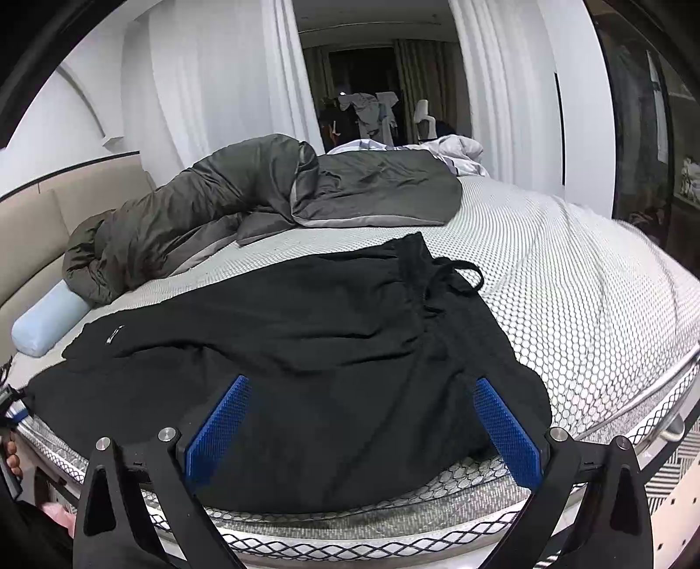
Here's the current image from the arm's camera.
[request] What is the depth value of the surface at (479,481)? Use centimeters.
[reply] Around 15.7 centimeters
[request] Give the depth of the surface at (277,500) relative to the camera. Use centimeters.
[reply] Around 13.9 centimeters
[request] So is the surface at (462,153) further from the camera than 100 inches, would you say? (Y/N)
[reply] N
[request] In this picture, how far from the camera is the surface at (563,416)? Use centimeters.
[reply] Around 17.1 centimeters
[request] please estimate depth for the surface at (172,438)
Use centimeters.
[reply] Around 6.1 centimeters
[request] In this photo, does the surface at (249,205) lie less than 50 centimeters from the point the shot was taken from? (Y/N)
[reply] N
